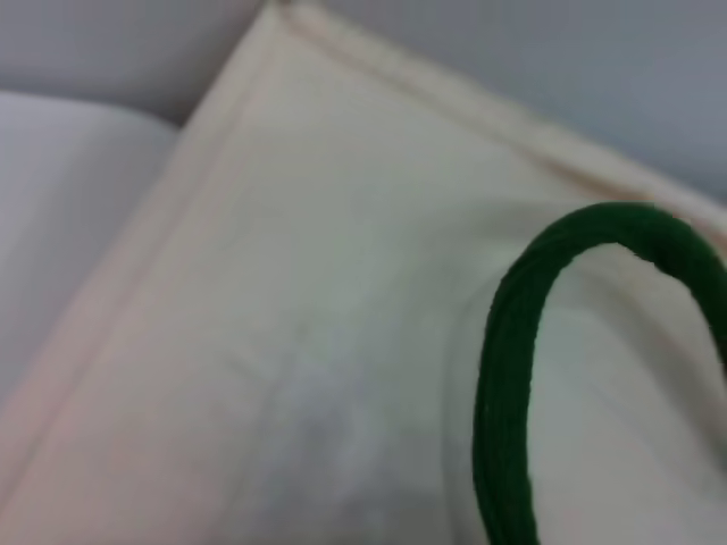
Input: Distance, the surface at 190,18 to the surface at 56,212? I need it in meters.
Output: Around 0.075 m
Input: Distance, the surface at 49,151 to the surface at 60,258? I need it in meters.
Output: Around 0.041 m
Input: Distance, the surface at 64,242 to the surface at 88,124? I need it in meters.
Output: Around 0.048 m
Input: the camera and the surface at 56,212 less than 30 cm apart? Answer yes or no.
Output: Yes
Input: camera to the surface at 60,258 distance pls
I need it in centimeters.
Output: Around 20.8 cm
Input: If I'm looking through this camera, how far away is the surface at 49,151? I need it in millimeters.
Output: Around 226 mm
